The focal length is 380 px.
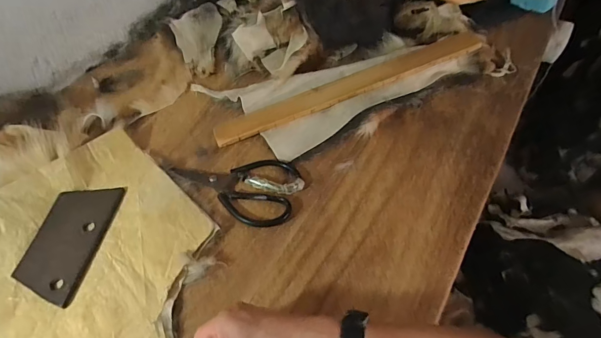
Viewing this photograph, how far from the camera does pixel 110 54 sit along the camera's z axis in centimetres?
79.1

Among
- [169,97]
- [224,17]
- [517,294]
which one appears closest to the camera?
[169,97]

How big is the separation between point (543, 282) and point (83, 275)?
142.5 cm

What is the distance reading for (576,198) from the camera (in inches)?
57.19

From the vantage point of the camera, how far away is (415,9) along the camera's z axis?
732 mm

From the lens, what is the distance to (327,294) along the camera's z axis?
478 mm

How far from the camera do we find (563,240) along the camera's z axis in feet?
4.39

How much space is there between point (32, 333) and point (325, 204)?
40.4cm

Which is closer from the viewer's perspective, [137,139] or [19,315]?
[19,315]

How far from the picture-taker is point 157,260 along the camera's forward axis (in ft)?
1.66

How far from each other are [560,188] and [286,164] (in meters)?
1.38

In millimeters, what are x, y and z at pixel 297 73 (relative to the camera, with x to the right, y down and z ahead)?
(-6, -184, 723)

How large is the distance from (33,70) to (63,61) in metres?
0.06

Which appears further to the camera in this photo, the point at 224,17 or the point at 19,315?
the point at 224,17

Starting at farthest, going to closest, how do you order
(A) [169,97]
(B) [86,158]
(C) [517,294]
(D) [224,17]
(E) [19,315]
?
(C) [517,294] > (D) [224,17] > (A) [169,97] > (B) [86,158] > (E) [19,315]

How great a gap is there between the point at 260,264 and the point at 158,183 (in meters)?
0.21

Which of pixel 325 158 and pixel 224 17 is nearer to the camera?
pixel 325 158

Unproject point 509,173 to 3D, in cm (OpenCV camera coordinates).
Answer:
(90.7, 2.0, 162.8)

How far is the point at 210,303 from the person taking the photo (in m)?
0.48

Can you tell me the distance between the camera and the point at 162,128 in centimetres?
67.1

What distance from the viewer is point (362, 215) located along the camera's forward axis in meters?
0.54

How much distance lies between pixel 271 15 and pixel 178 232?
0.42 metres

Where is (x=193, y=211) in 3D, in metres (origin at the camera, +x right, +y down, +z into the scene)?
(-0.155, 0.061, 0.542)
